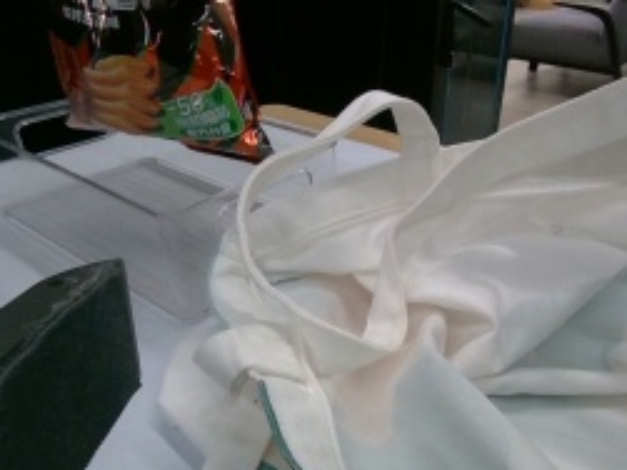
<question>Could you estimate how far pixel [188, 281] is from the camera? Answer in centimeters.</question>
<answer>I'd estimate 33.8 cm.</answer>
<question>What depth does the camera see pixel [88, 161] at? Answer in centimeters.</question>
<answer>I'd estimate 59.8 cm.</answer>
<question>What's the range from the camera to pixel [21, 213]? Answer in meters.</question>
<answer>Roughly 0.461 m from the viewpoint.</answer>
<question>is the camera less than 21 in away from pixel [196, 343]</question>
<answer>Yes</answer>
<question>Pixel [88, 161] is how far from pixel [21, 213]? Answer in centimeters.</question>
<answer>14.9 cm or so.</answer>
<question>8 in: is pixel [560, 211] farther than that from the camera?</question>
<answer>Yes</answer>
